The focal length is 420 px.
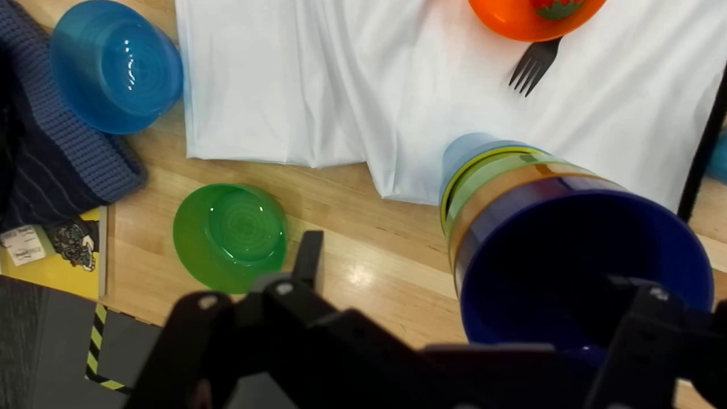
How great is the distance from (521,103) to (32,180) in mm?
506

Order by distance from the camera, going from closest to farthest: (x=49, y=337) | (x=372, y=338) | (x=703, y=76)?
(x=372, y=338)
(x=703, y=76)
(x=49, y=337)

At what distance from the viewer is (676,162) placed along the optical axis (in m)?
0.384

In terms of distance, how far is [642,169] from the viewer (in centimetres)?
39.1

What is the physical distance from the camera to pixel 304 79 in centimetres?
38.8

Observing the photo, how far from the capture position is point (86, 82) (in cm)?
42.0

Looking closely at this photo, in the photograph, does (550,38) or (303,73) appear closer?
(550,38)

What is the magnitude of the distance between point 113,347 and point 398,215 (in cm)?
187.8

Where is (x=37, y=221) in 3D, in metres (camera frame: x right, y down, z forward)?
(-0.355, 0.018, 0.453)

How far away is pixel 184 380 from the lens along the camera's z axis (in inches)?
3.17

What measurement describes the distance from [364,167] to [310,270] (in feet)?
1.011

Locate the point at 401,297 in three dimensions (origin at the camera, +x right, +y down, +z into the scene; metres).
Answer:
(0.042, 0.105, 0.467)

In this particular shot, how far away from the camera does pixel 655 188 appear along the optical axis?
395 millimetres

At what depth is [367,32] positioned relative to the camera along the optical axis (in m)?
0.386

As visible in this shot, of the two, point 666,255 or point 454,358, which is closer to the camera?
point 454,358

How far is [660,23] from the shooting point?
354 millimetres

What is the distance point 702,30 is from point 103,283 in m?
0.665
